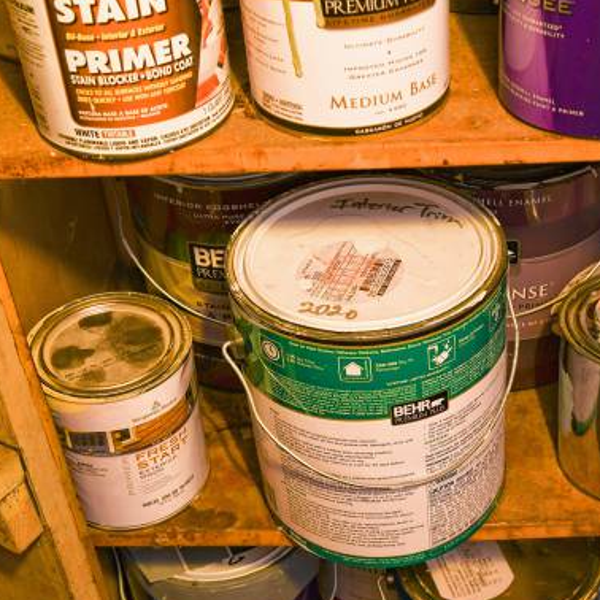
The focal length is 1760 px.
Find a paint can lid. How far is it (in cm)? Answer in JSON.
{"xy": [365, 259], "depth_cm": 103.6}
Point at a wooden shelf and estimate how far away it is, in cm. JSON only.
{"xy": [426, 143], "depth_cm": 92.9}
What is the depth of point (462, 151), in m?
0.934
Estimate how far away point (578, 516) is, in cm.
113.0
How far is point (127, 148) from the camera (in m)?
0.919
